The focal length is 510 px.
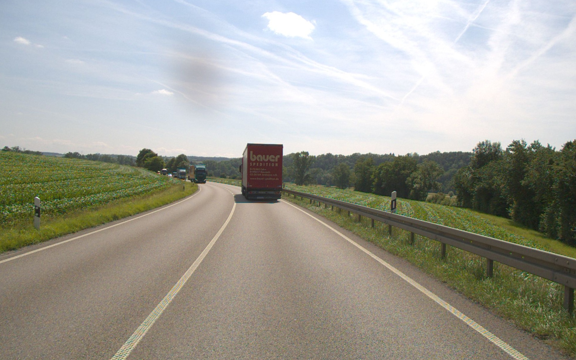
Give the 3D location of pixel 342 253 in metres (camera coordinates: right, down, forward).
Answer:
(1.16, 1.49, 10.83)

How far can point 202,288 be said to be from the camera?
7.10 meters

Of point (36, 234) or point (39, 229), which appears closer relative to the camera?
point (36, 234)

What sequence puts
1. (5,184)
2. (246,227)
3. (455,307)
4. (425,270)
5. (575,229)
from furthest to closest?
(575,229), (5,184), (246,227), (425,270), (455,307)

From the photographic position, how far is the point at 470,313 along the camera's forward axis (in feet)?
19.5

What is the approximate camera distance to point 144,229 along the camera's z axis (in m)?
15.3

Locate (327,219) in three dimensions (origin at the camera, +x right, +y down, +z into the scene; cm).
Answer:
(156, 150, 2006)

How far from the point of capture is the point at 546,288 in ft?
21.4

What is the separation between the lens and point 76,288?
7228 millimetres

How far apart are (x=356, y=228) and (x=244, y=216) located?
655 cm

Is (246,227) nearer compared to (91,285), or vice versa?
(91,285)

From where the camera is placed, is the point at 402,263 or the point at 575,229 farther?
the point at 575,229

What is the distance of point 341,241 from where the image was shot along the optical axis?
1288 cm

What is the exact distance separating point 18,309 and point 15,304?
24cm

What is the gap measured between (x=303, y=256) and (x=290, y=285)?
9.21ft

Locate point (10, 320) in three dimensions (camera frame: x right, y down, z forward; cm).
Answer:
(-300, 145, 548)

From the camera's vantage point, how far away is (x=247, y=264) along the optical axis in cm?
930

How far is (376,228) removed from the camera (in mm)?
14372

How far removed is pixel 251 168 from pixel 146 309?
96.2 ft

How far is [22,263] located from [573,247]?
3829 centimetres

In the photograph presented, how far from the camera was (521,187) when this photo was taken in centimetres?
6423

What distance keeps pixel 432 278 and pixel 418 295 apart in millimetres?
1266

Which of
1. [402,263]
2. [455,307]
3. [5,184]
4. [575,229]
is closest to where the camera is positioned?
[455,307]
